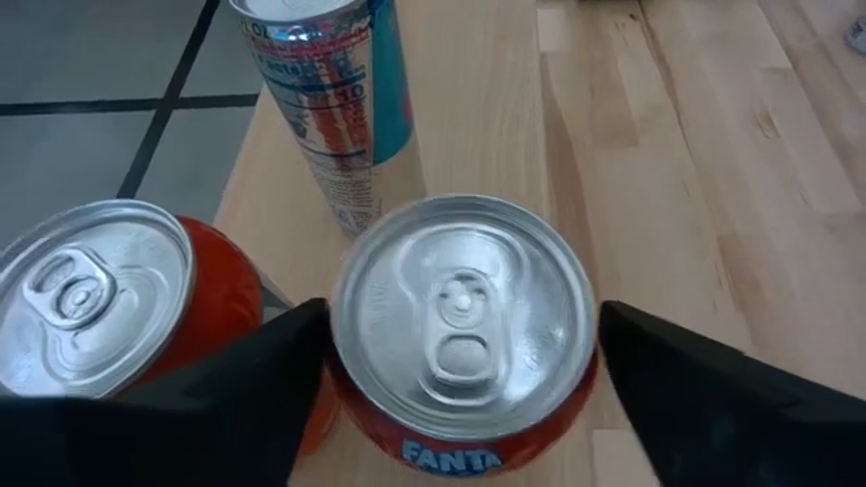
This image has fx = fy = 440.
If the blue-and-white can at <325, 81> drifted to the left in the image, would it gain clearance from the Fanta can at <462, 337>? yes
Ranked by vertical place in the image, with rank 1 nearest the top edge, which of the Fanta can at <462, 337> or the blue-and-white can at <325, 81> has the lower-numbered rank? the blue-and-white can
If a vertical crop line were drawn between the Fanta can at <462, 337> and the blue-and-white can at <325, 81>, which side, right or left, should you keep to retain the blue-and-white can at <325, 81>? left
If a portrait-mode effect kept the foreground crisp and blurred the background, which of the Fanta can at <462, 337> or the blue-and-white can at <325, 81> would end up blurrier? the blue-and-white can
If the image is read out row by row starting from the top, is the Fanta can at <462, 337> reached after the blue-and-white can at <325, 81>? yes
